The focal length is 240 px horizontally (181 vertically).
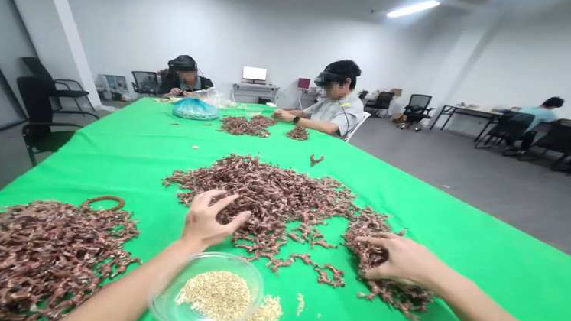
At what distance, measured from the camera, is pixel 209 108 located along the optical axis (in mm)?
1531

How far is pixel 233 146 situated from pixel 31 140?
1.574m

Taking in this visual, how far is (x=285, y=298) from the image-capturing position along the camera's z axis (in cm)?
32.0

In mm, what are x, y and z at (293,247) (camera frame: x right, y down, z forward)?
(15, 221, 432)

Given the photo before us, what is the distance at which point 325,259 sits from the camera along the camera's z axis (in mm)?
411

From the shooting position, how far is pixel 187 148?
92.8 cm

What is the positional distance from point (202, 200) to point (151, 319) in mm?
245

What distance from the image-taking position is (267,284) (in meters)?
0.340

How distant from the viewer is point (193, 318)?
0.862 ft

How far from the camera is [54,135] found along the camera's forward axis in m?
1.939

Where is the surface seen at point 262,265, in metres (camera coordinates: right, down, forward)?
(-0.041, 0.242, 0.381)

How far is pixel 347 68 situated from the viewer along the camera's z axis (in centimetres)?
164.3

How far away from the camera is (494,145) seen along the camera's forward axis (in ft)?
17.307

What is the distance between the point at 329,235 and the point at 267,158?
0.531 metres

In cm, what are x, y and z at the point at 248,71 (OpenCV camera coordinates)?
(-83.8, -248.5, 577.4)
